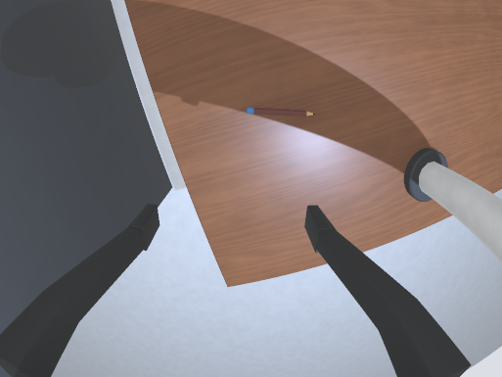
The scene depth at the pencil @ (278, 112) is 13.4 inches.
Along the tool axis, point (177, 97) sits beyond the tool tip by 9.5 inches.
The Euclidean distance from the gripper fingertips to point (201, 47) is 10.8 inches.
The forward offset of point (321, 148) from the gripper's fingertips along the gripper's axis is 9.2 inches.
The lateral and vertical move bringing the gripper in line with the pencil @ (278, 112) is 2.3 inches to the right and 1.2 inches up.
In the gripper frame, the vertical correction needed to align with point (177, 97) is 2.0 inches up.
